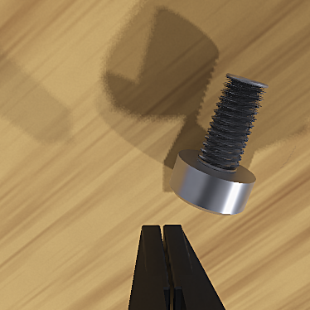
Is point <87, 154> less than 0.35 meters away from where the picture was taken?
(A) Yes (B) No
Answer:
(A)
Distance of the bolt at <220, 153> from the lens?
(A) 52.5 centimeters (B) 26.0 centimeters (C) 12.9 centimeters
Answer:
(C)
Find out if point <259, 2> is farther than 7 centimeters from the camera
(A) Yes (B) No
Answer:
(A)
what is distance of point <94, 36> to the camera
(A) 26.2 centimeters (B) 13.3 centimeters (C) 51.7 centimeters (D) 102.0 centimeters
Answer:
(B)
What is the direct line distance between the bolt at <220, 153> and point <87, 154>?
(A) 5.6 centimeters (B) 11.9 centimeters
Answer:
(A)
